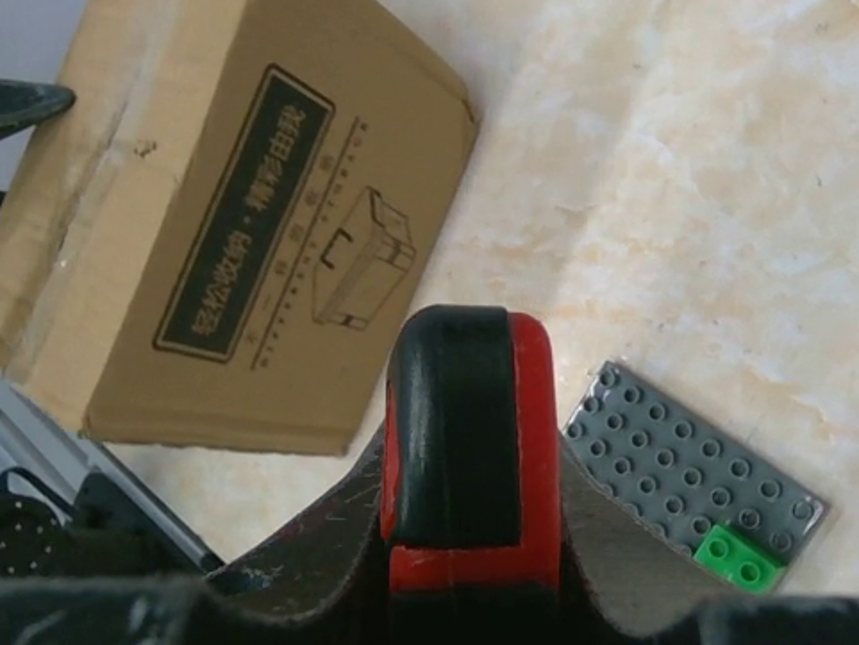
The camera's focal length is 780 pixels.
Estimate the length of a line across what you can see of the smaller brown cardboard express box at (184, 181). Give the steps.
True size ≈ 21.8 cm
Edge pixels: (46, 124), (417, 279)
Apparent size = √((417 − 46)² + (279 − 124)²) = 402 px
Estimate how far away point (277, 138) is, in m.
0.376
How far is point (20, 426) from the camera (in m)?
0.697
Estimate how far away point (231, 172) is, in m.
0.363
